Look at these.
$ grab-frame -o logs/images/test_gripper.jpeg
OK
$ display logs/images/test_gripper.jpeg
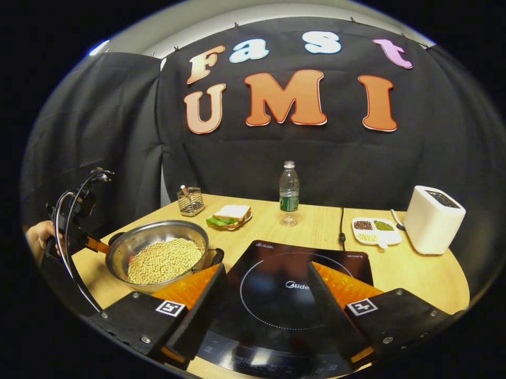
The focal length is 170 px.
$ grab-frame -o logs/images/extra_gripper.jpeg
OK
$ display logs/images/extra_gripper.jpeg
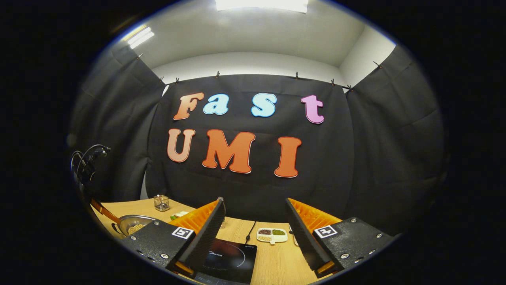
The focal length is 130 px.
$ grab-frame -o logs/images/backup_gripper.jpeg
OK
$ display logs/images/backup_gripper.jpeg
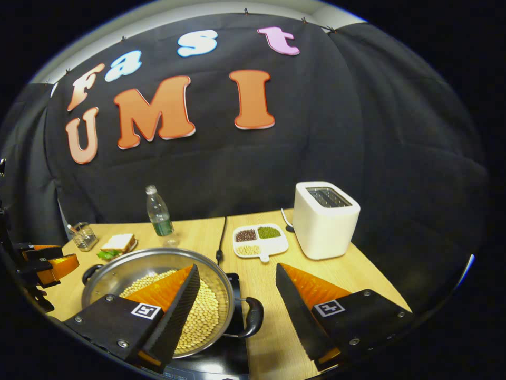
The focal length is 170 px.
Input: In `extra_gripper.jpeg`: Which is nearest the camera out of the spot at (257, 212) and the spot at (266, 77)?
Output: The spot at (257, 212).
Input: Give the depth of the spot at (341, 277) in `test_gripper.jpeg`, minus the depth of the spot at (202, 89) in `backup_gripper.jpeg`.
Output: -14.8 in.
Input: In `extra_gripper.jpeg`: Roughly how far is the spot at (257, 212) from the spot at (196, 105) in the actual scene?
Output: About 38.4 in.
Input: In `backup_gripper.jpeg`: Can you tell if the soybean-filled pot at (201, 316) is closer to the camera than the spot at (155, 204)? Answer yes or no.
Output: Yes.
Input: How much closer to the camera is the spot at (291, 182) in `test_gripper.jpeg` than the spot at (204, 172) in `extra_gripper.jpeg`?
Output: 12.0 in.
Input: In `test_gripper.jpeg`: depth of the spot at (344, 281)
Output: About 3.6 in.
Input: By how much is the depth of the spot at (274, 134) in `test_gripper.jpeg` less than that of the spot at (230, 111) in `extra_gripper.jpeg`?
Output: 6.1 in.
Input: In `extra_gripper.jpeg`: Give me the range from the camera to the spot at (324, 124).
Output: About 30.4 in.
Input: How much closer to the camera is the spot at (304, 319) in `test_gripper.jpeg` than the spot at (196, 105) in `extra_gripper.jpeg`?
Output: 27.7 in.
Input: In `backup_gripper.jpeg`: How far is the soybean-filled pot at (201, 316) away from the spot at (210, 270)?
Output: About 3.8 in.
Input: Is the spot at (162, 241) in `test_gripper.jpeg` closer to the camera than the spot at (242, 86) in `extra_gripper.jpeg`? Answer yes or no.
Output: Yes.
